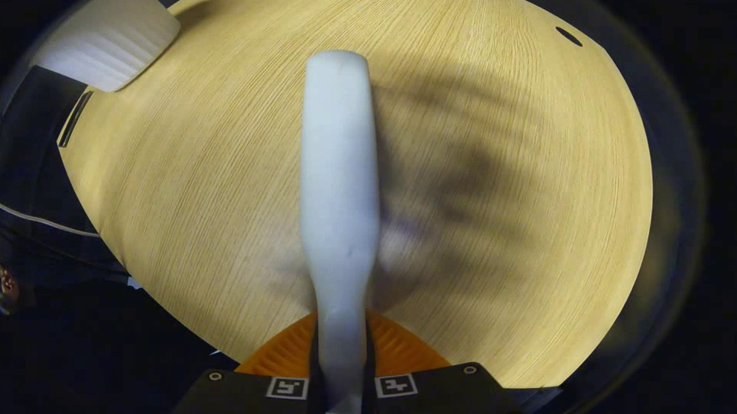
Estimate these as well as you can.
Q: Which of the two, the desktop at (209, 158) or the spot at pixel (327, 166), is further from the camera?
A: the desktop at (209, 158)
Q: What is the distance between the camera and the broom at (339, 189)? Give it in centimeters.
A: 10.2 cm
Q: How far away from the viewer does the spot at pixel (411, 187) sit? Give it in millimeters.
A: 153 mm
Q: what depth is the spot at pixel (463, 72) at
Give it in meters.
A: 0.159 m
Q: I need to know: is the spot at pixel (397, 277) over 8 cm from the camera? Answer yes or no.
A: yes
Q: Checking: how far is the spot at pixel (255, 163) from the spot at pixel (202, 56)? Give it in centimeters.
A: 16.4 cm
